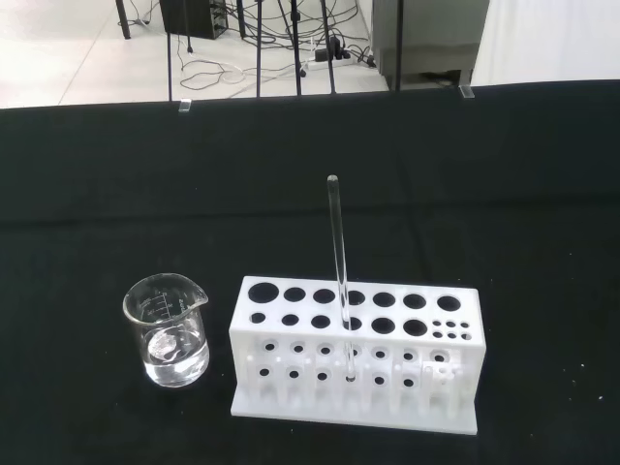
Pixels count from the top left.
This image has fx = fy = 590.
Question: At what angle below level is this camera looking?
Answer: Around 40 degrees.

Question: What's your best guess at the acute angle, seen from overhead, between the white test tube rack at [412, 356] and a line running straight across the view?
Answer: Around 7 degrees.

